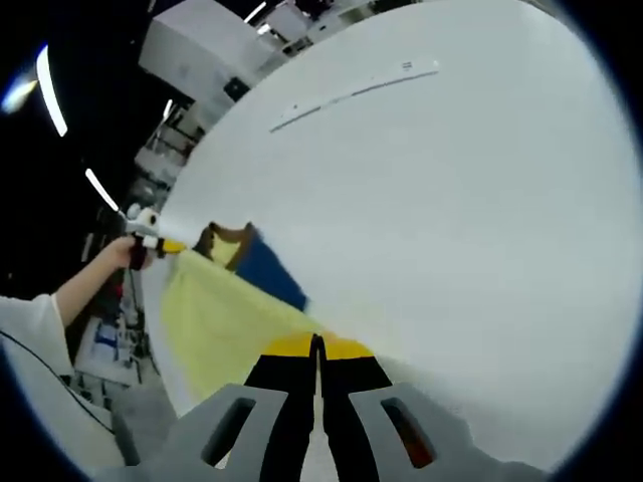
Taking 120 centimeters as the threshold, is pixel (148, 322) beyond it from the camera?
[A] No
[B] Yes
A
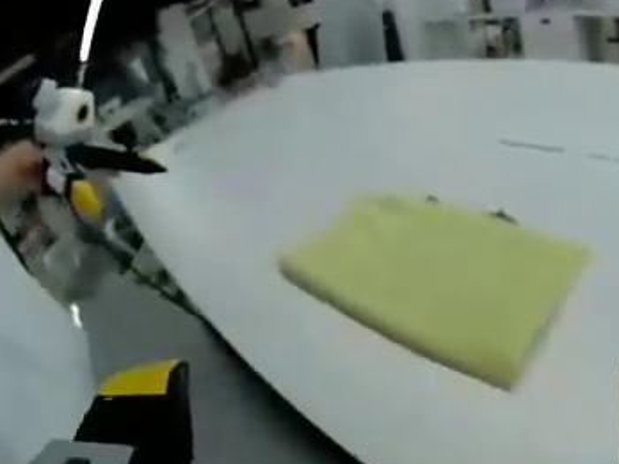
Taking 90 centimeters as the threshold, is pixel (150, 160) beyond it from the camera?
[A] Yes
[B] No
B
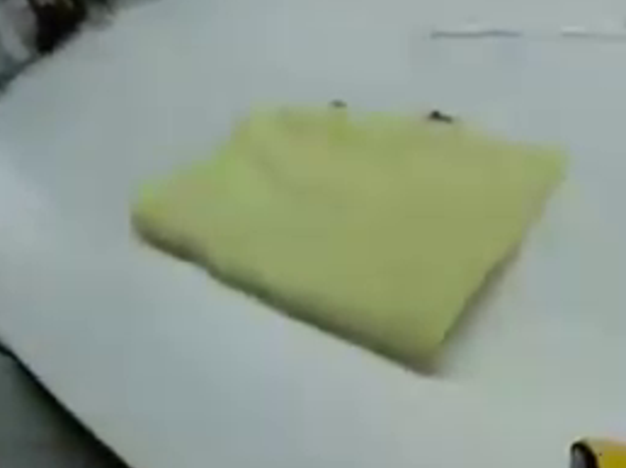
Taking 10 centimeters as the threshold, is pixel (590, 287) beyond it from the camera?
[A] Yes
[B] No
A
